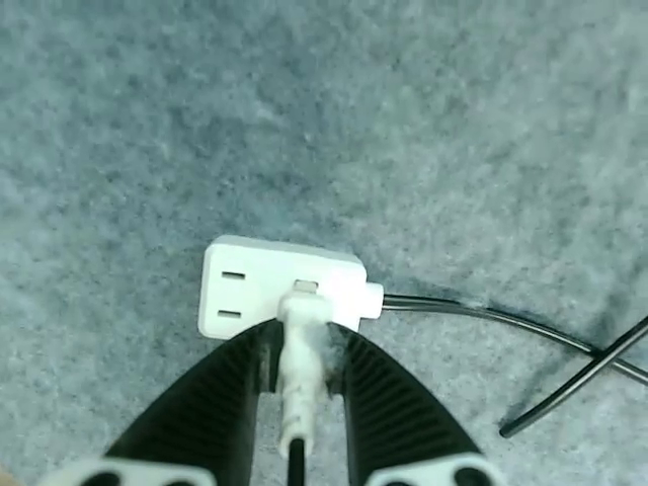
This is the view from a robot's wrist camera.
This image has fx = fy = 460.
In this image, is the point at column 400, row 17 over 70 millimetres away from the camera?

Yes.

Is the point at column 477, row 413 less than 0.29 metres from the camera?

Yes.

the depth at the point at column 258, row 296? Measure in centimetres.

16.2 centimetres.

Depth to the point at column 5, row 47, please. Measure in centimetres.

16.0 centimetres.

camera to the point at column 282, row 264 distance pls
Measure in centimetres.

16.1 centimetres.

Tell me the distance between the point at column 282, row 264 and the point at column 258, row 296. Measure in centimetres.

1.4 centimetres.

